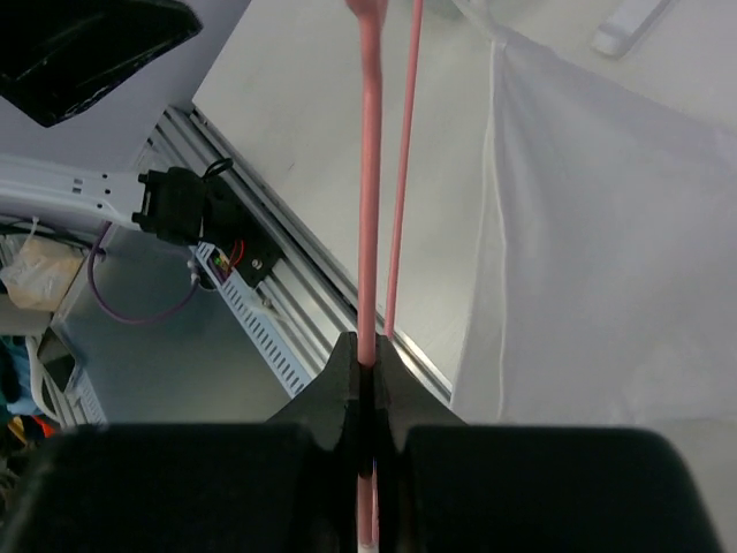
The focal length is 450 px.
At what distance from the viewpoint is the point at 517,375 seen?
0.427 m

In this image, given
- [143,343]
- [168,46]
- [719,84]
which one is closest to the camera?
[168,46]

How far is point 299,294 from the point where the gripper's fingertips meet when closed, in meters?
0.438

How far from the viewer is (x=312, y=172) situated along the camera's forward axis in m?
0.593

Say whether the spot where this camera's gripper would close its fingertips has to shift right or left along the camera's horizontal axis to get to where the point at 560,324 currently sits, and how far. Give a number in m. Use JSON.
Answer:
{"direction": "right", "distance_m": 0.174}

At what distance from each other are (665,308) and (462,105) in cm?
28.7

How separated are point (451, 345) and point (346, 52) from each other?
40.6 cm

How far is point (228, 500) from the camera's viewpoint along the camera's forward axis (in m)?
0.030

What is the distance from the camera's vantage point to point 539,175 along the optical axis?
1.445ft

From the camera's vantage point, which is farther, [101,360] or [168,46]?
[101,360]

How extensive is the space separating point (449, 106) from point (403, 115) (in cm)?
5.8

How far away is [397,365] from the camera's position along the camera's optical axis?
109mm

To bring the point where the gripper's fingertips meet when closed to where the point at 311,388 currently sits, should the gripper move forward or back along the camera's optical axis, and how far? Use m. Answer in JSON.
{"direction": "back", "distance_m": 0.054}

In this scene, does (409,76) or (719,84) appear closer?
(719,84)

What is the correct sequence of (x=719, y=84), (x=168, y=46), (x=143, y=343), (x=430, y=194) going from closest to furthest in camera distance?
(x=168, y=46) < (x=719, y=84) < (x=430, y=194) < (x=143, y=343)

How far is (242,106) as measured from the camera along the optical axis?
2.251 ft

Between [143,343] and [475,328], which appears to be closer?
[475,328]

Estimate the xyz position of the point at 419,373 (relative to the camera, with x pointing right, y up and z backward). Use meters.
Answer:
(0.050, -0.098, -0.480)

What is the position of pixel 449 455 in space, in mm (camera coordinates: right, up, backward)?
(5, -12, -32)

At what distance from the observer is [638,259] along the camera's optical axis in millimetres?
388

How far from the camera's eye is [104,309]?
2.630ft

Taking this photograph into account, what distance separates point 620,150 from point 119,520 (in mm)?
468

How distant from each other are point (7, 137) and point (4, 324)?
1.228ft

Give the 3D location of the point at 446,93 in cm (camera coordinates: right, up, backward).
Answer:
(8.2, 21.1, -50.6)

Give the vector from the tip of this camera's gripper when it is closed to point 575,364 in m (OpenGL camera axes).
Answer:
(0.183, -0.055, -0.254)

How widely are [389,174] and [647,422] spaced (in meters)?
0.356

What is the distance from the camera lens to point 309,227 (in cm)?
58.4
